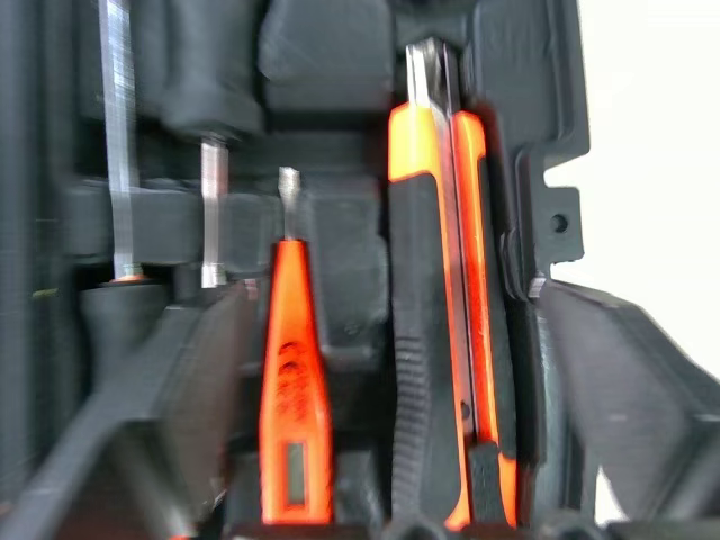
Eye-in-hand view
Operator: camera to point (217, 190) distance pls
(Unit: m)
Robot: Roughly 0.12 m
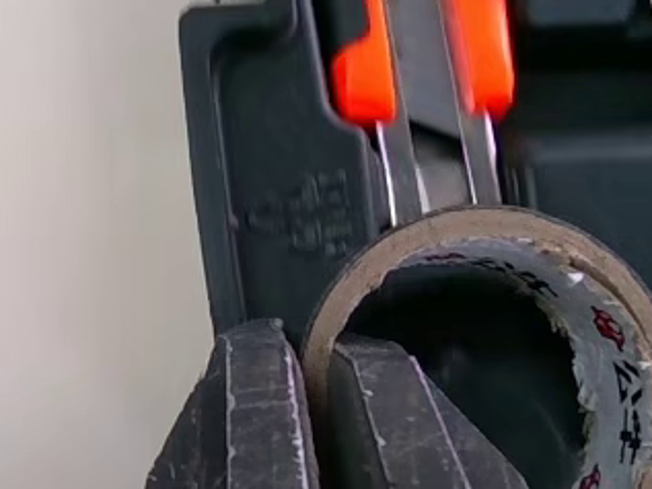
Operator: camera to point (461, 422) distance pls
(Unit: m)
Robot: Roughly 0.08 m
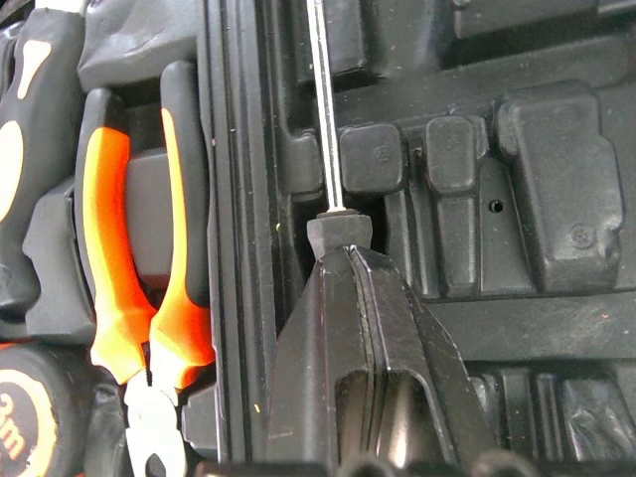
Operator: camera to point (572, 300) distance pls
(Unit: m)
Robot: Roughly 0.10 m
